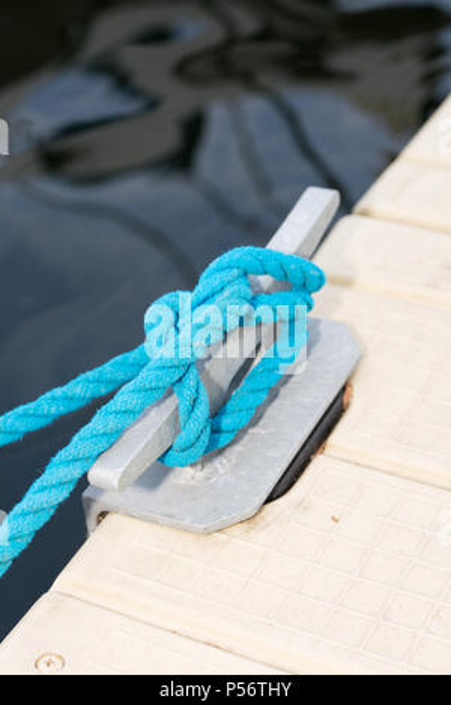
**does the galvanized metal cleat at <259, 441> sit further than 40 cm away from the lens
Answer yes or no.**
yes

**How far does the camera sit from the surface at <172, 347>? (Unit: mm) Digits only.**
853

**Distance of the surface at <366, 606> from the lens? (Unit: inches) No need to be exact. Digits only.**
32

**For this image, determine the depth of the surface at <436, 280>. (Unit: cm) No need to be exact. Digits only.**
106

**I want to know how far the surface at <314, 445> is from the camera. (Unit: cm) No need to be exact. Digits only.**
93

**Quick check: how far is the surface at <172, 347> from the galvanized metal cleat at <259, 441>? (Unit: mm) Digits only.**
96

